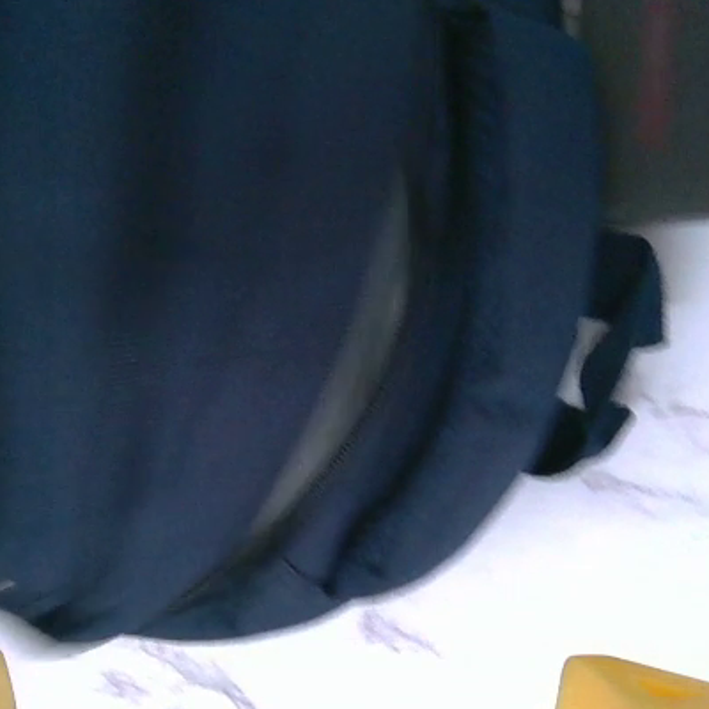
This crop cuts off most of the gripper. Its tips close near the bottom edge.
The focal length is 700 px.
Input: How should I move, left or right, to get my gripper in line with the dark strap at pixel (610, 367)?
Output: Right, I think.
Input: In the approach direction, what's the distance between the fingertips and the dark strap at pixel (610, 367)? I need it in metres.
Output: About 0.108 metres.
